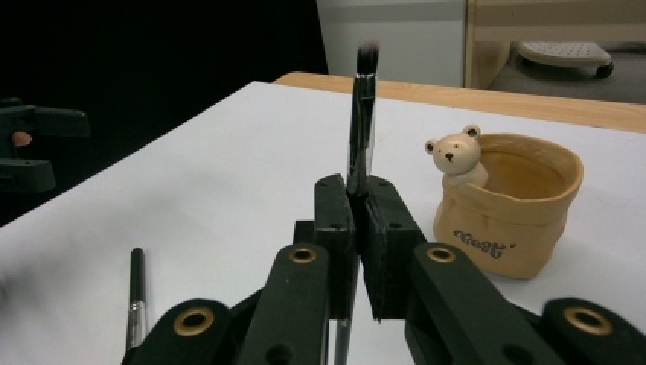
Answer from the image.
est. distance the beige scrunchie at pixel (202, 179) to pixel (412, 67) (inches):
Not in frame.
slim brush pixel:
(363, 120)
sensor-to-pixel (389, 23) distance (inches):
58.0
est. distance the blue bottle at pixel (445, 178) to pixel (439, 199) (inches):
Not in view.
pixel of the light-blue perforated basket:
No light-blue perforated basket in this image.
